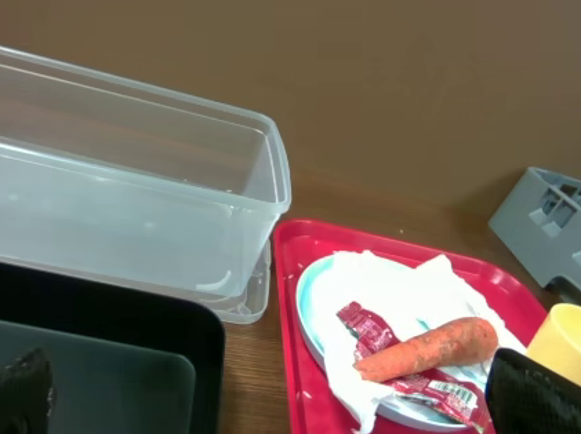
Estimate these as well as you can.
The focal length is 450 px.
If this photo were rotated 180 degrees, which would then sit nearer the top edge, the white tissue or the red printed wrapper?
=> the red printed wrapper
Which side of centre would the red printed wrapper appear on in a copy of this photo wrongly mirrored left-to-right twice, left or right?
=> right
